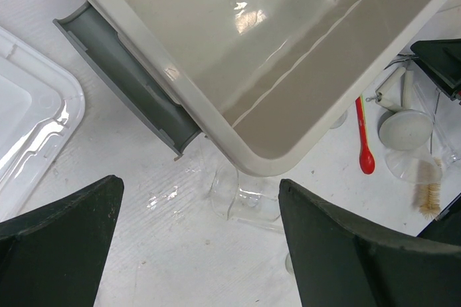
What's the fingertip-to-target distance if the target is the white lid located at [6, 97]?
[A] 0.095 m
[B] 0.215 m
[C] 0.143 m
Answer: [B] 0.215 m
